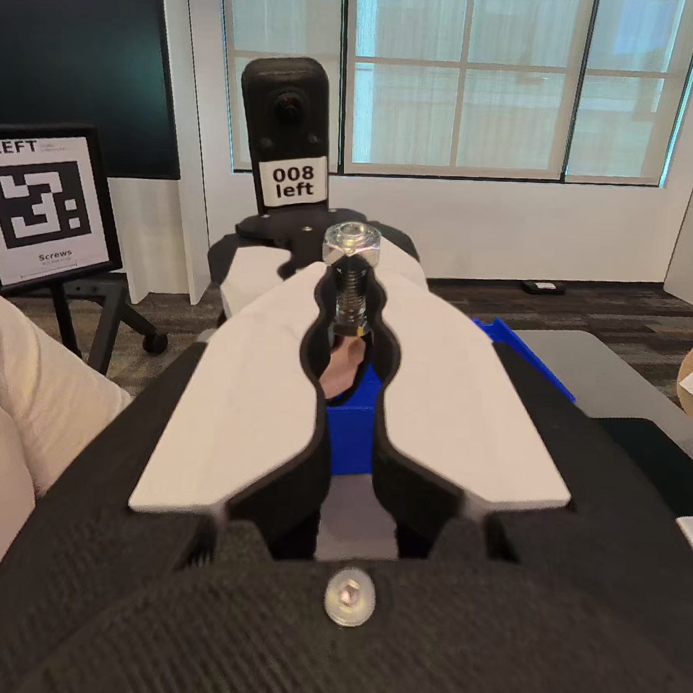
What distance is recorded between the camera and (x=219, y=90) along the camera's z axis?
98.15 inches

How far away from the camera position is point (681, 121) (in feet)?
8.71

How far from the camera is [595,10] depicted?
2.40 m

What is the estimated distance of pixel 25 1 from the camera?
3.662 ft

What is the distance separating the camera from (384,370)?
105 millimetres

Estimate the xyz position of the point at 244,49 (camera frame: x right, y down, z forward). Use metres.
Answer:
(-0.617, -1.817, 2.459)

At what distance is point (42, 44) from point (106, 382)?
133.1cm

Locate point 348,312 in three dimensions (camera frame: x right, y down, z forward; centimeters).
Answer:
(0.1, -1.2, 14.1)

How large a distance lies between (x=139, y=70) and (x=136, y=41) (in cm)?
7.5

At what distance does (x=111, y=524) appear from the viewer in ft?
0.22

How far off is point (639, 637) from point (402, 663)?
0.085 feet

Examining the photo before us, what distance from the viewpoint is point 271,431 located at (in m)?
0.08

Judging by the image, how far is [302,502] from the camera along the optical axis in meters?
0.08

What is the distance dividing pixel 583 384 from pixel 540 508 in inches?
28.46

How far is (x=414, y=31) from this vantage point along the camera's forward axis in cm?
244.2

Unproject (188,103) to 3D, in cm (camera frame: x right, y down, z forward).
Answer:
(-92.0, -143.1, 241.7)

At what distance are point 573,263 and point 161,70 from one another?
288.8 centimetres
